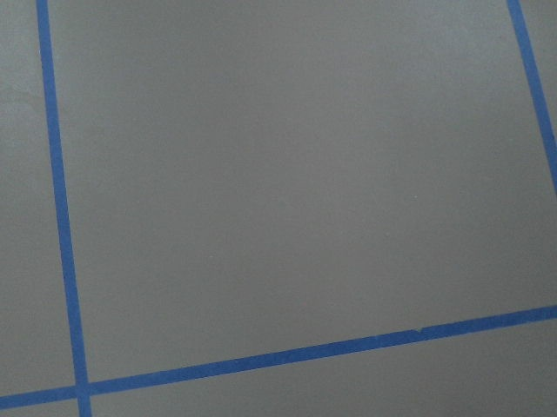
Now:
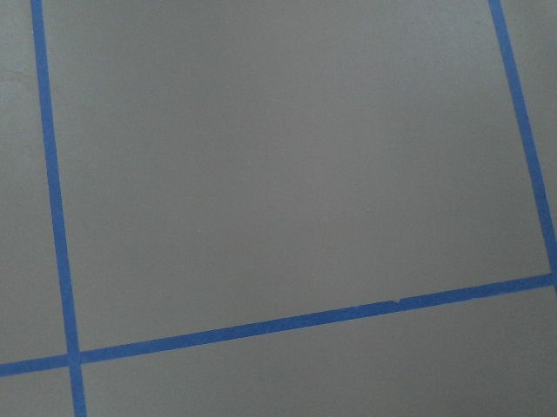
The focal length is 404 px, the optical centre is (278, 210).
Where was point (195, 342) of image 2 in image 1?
[208, 373]
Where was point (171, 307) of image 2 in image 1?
[183, 337]
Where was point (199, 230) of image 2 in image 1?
[211, 256]
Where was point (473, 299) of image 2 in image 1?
[498, 328]
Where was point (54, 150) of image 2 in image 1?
[62, 173]
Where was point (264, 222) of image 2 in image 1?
[278, 248]
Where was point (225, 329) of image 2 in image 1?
[239, 360]
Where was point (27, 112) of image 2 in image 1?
[34, 134]
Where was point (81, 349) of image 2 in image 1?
[90, 380]
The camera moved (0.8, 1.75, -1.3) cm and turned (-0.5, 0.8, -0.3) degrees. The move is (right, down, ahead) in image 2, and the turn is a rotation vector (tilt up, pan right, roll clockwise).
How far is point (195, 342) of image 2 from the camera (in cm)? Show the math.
In image 1: (208, 373)
Lens distortion: small
Without the rotation = (208, 373) rotated by (0.5, -0.8, 0.3) degrees = (202, 369)
Shift in y = 369 - 342 = 27 px
Pixels from centre = 369 - 210 = 159 px
Depth = (focal length · move down - pixels from centre · move ahead) / shift = (404 · 1.75 - 159 · (-1.3)) / 27 = (707 - (-206.7)) / 27 = 913.7 / 27 = 33.8 cm
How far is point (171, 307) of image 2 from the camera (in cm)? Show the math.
In image 1: (183, 337)
Lens distortion: small
Without the rotation = (183, 337) rotated by (0.5, -0.8, 0.3) degrees = (177, 333)
Shift in y = 333 - 307 = 26 px
Pixels from centre = 333 - 210 = 123 px
Depth = (focal length · move down - pixels from centre · move ahead) / shift = (404 · 1.75 - 123 · (-1.3)) / 26 = (707 - (-159.9)) / 26 = 866.9 / 26 = 33.3 cm
